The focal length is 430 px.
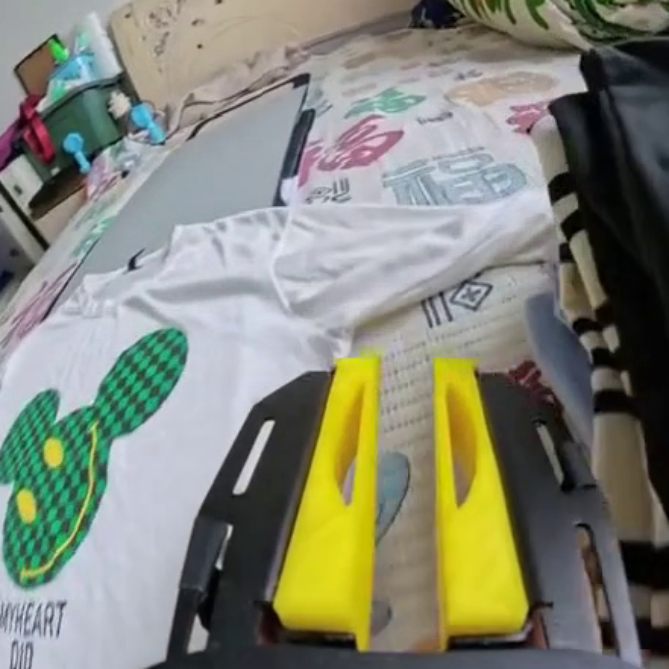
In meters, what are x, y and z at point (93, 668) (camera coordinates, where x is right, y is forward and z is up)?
(-0.346, 0.420, -0.431)

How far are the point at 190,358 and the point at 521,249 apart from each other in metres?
0.603

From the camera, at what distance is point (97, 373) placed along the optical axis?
0.878m

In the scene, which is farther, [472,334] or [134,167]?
[134,167]

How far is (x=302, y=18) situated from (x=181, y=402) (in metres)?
3.770

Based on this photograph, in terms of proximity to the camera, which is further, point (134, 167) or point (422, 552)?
point (134, 167)

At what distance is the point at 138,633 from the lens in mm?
436

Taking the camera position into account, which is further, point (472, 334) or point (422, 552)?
point (472, 334)

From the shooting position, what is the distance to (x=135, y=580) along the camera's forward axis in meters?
0.492

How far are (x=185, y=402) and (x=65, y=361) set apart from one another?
0.553 meters

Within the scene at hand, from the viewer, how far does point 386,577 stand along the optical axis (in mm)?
390

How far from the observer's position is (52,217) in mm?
3354

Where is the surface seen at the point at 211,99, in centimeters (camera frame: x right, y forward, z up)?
(-98.2, 299.8, 179.8)

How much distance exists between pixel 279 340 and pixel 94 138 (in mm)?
3729

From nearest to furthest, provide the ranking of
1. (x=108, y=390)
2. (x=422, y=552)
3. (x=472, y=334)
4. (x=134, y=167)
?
(x=422, y=552) < (x=472, y=334) < (x=108, y=390) < (x=134, y=167)

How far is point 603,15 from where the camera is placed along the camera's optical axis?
4.023ft

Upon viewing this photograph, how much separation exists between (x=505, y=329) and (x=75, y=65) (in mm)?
4264

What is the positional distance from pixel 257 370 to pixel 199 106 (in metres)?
3.058

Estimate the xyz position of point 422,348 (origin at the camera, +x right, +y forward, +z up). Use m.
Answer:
(0.127, 0.609, -0.019)

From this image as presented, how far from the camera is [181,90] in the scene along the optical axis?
139.38 inches

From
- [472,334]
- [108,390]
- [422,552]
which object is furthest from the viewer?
[108,390]

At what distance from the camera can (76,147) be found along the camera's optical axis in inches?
128.71

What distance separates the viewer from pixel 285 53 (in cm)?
304.7
